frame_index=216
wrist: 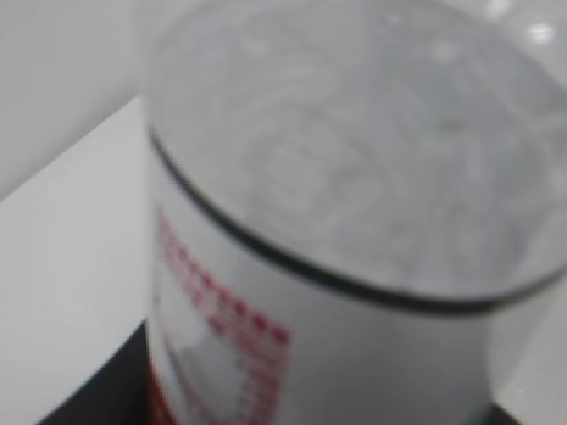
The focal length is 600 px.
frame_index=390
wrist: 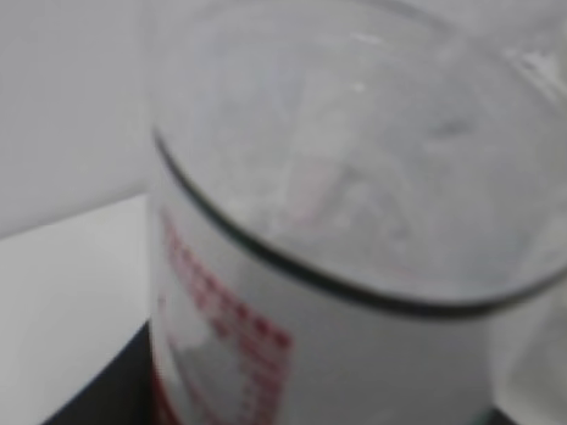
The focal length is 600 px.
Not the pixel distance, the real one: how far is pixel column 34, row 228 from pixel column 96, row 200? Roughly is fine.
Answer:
approx 2 in
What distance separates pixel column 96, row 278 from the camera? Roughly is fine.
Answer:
Roughly 14 in.
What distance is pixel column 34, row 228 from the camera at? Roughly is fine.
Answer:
Maybe 16 in.
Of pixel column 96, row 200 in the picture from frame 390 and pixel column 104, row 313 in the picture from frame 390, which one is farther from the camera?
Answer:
Pixel column 96, row 200 in the picture from frame 390, by depth.
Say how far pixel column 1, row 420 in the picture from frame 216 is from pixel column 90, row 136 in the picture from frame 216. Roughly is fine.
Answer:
Around 8 in, point to point.
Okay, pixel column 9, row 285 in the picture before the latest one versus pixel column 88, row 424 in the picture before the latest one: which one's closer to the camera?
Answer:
Pixel column 88, row 424 in the picture before the latest one, I think.
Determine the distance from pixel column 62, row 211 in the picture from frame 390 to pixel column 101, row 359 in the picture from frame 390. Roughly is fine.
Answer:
It comes to 6 in.
